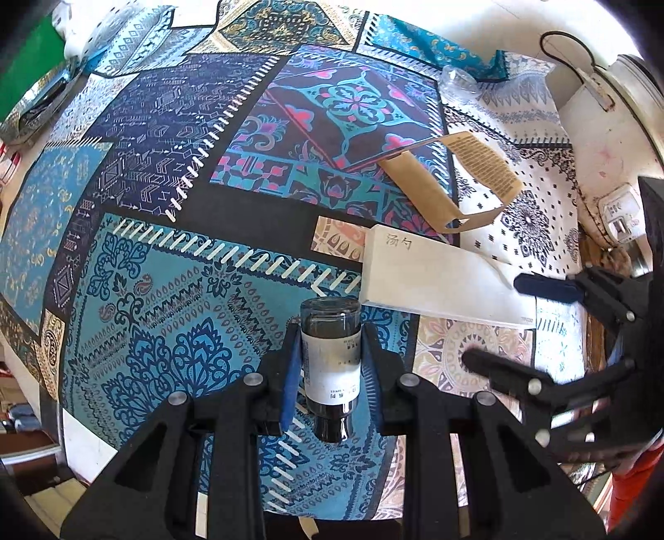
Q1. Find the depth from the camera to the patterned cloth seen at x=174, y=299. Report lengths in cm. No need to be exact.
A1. 14

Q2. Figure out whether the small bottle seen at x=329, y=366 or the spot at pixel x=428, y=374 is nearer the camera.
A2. small bottle seen at x=329, y=366

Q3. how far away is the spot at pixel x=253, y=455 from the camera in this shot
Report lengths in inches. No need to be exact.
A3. 2

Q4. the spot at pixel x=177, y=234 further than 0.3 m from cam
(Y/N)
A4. N

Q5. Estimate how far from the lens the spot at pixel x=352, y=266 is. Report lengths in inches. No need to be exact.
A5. 6

